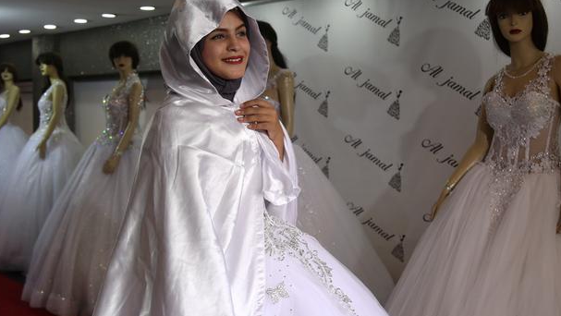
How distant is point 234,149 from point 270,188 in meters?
0.21

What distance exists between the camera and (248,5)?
6.45m

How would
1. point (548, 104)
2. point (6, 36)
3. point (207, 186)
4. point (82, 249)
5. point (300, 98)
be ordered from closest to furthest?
point (207, 186), point (548, 104), point (82, 249), point (300, 98), point (6, 36)

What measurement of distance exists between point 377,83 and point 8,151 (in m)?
3.70

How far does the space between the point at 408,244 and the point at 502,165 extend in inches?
77.9

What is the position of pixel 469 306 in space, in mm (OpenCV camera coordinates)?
(759, 596, 3007)

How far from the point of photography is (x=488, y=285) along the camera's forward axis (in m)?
3.02

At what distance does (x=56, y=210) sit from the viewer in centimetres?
539

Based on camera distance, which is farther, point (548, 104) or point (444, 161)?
point (444, 161)

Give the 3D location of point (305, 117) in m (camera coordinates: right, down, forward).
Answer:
(0.20, -0.32, 5.98)

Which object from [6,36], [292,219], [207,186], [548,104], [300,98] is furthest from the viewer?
[6,36]

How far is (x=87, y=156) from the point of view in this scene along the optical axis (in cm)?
550

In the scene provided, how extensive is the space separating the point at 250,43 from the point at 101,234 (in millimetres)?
2977

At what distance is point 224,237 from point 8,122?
596cm

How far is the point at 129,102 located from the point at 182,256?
3.63 m

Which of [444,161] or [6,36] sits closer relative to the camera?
[444,161]

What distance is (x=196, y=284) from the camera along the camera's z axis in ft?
5.88

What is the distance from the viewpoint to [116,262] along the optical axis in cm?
195

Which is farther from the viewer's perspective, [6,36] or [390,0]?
[6,36]

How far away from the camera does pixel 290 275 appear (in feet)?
6.50

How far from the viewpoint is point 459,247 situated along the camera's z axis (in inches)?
127

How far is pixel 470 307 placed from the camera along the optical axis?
3.00 meters

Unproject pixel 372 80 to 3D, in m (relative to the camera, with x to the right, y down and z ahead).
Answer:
(0.67, -0.56, 5.50)
